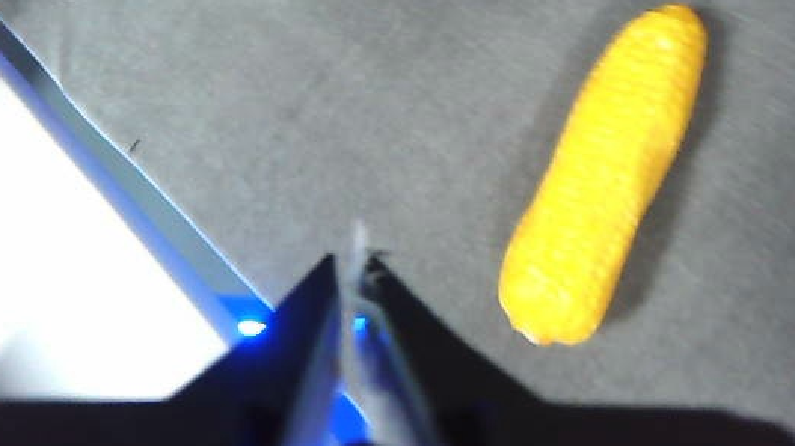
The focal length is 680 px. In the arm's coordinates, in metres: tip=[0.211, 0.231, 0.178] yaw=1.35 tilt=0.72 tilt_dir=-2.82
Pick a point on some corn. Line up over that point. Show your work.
Corn: at (628, 119)
Going straight down, the gripper lands at: (497, 285)
Offset right in the image ≈ 0.050 m
Offset up in the image ≈ 0.058 m
Image right, in the arm's axes = (cos(yaw), sin(yaw)) = (cos(1.35), sin(1.35)) = (0.219, 0.976)
Image up, in the arm's axes = (-sin(yaw), cos(yaw)) = (-0.976, 0.219)
Move = offset right × image right + offset up × image up = 0.050 × (0.219, 0.976) + 0.058 × (-0.976, 0.219) = (-0.046, 0.062) m
Target = tip + move = (0.211, 0.231) + (-0.046, 0.062) = (0.165, 0.293) m
Length of the move = √((-0.046)² + 0.062²) = 0.077 m
Lined up already (within 0.02 m)? 0.077 ≥ 0.02, so no
